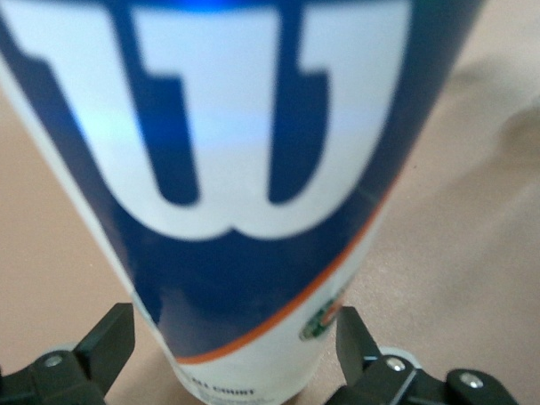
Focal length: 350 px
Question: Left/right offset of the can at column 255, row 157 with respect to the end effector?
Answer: Right by 1.0 centimeters

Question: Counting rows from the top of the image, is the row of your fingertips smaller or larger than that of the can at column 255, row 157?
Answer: Larger

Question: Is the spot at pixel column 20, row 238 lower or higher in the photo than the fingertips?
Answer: Higher

